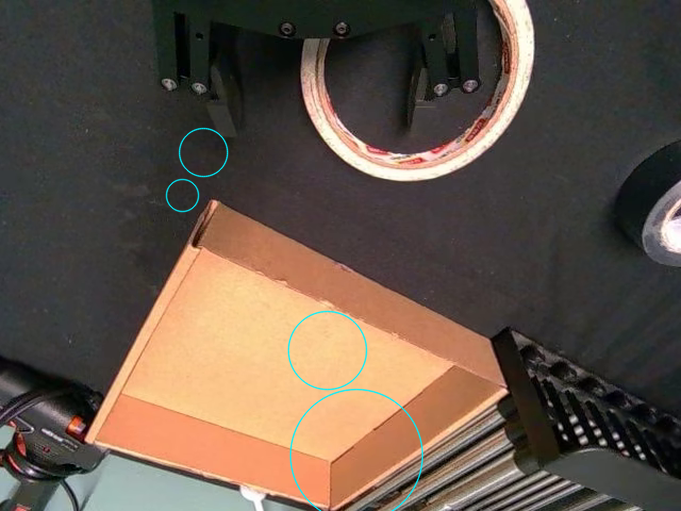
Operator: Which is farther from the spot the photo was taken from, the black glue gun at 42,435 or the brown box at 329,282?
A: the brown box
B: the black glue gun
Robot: B
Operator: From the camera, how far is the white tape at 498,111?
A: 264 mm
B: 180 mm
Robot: B
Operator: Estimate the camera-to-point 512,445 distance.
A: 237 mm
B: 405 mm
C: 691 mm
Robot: A
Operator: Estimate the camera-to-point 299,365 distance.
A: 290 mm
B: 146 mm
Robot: A
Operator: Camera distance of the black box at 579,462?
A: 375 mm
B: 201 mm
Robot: B
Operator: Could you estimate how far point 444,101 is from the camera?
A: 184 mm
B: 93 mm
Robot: A
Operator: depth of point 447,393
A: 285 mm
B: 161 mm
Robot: A
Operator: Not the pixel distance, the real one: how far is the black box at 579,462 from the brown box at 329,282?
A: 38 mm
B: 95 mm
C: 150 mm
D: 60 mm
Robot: C
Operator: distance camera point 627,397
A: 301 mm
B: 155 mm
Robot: A
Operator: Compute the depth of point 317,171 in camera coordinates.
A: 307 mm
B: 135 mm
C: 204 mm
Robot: C
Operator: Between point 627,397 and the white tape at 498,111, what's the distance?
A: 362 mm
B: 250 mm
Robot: B
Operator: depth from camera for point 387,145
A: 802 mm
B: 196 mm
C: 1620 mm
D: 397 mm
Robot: B
